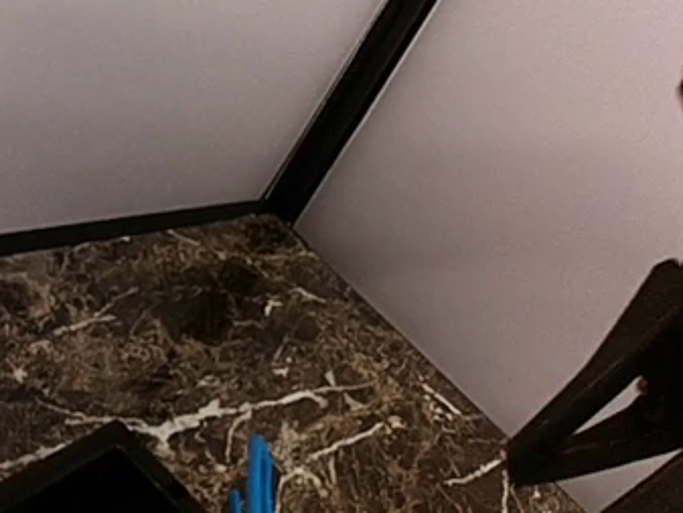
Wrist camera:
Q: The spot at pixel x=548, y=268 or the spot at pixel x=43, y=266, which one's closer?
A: That's the spot at pixel x=43, y=266.
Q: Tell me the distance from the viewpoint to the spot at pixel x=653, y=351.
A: Somewhere near 19.2 cm.
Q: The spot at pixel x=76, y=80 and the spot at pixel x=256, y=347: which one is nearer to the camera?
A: The spot at pixel x=76, y=80, it seems.
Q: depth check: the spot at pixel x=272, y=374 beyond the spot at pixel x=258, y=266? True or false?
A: false
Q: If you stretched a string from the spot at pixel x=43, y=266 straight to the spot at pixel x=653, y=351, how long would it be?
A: Just about 34.2 cm.
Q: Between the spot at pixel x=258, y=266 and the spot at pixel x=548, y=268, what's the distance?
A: Around 25.4 cm, point to point.
